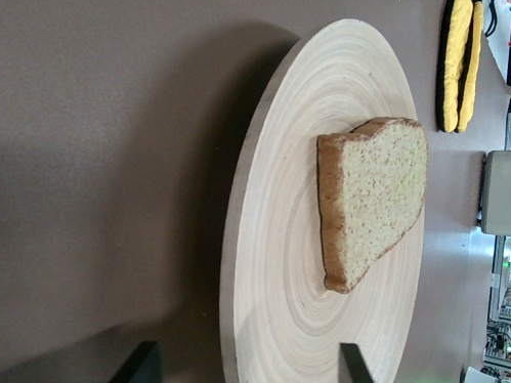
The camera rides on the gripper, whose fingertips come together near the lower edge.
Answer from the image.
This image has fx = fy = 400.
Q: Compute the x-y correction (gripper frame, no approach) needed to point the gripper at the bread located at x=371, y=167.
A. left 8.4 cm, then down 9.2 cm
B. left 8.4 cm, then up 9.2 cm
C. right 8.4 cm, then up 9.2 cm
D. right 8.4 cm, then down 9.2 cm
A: C
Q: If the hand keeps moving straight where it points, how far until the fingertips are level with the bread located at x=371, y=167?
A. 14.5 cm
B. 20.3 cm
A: A
